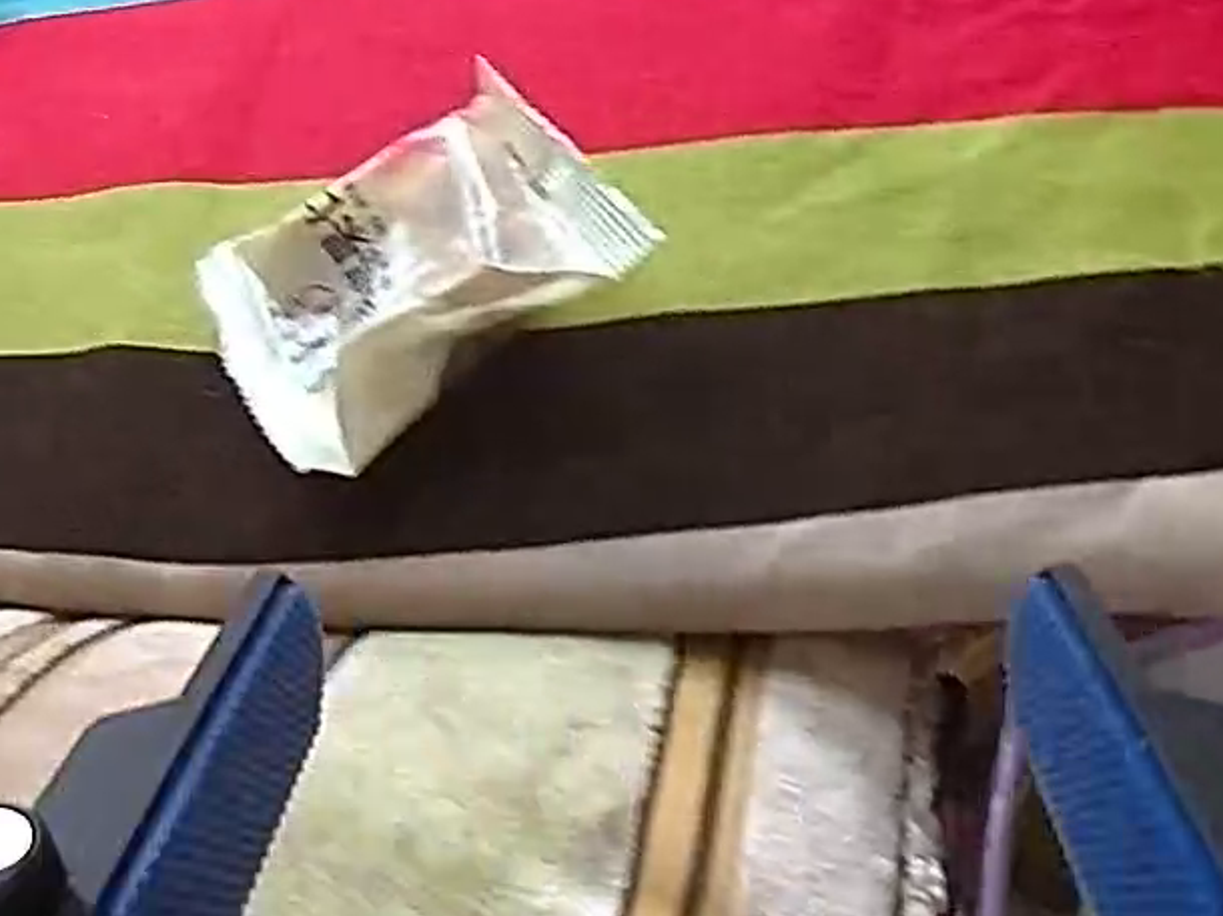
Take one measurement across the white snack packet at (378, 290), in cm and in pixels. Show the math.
Actual size ≈ 7.6 cm
Edges: (241, 394), (573, 144)
Apparent size = sqrt((573 - 241)^2 + (394 - 144)^2) = 416 px
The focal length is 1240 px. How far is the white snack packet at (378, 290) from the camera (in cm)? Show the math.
Distance = focal length * actual size / apparent size = 1240 * 7.6 / 416 = 22.7 cm
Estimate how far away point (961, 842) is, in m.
0.190
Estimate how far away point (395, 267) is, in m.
0.218
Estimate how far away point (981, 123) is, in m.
0.252
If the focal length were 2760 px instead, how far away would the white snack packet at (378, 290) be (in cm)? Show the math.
Distance = focal length * actual size / apparent size = 2760 * 7.6 / 416 = 50.4 cm
